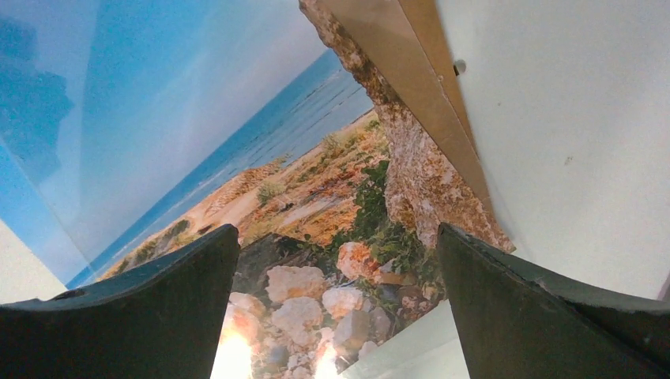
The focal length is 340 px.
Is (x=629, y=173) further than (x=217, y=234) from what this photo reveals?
Yes

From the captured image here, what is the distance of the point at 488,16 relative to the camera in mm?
232

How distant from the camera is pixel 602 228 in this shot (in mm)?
254

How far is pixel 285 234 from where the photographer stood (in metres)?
0.261

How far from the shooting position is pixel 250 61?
24.1 centimetres

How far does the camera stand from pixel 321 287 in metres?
0.268

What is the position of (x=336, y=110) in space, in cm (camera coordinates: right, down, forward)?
(-0.1, -5.8, 24.5)

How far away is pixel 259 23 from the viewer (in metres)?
0.237

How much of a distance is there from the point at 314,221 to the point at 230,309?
10.2cm

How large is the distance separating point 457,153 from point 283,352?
21.1 cm

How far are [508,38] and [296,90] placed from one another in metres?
0.152

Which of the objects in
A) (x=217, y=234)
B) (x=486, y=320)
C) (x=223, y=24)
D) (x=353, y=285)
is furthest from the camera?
(x=353, y=285)

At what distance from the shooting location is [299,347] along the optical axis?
27.9 cm

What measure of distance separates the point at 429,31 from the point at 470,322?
198 millimetres

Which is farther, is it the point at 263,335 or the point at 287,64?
the point at 263,335

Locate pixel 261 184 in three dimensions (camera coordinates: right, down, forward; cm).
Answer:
(-5.8, -0.5, 25.6)

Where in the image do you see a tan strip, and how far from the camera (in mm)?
(411, 79), 240 mm

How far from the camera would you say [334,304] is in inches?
10.64
